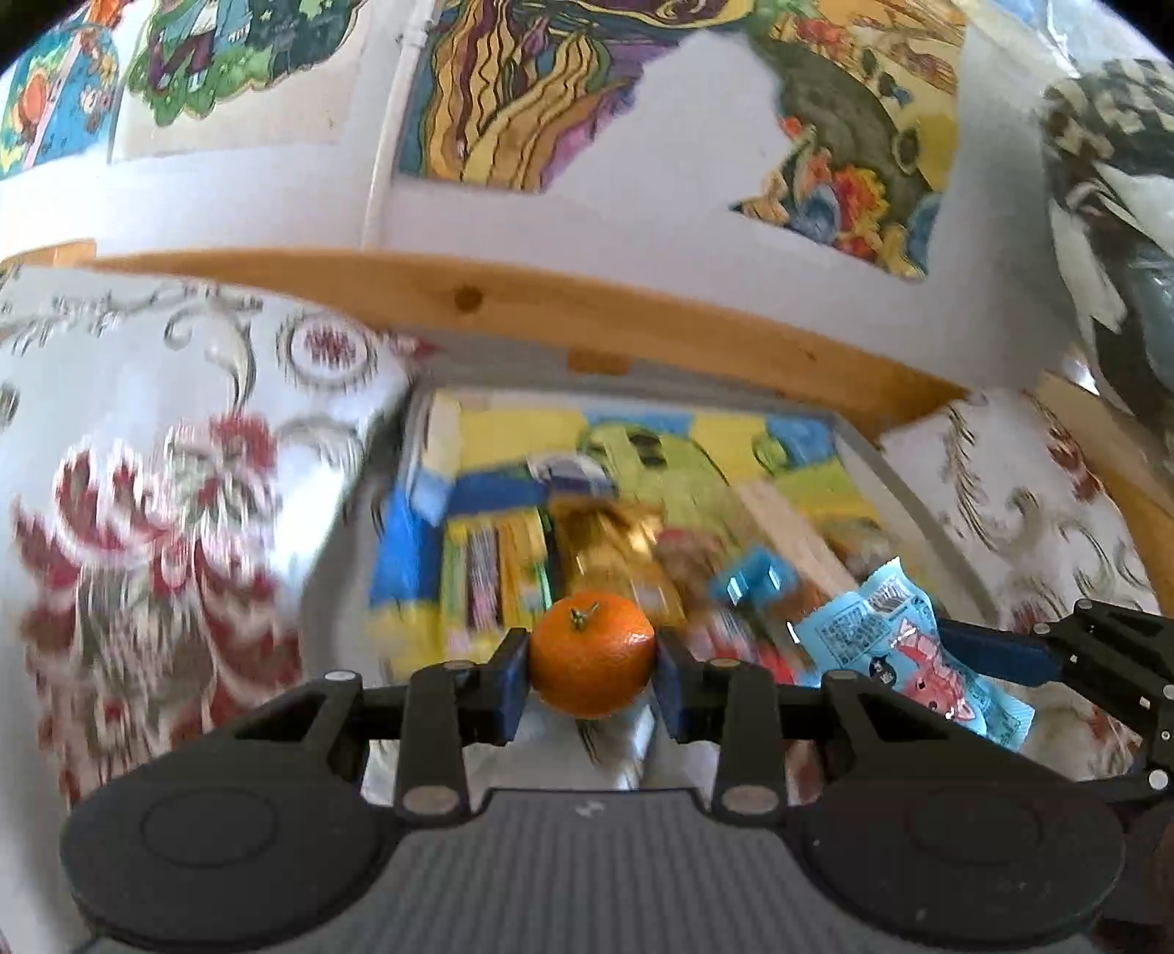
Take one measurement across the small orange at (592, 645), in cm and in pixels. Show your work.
True span: about 3.4 cm
Opposite edges: (592, 591), (592, 718)
Span in the image = 718 - 591 = 127 px
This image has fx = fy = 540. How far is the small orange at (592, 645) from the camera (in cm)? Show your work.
Distance = focal length * true span / span in the image = 540 * 3.4 / 127 = 14.5 cm
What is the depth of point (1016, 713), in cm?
14.2
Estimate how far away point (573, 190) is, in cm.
40.0
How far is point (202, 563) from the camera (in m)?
0.19
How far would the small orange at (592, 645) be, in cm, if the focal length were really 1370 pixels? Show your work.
Distance = focal length * true span / span in the image = 1370 * 3.4 / 127 = 36.7 cm
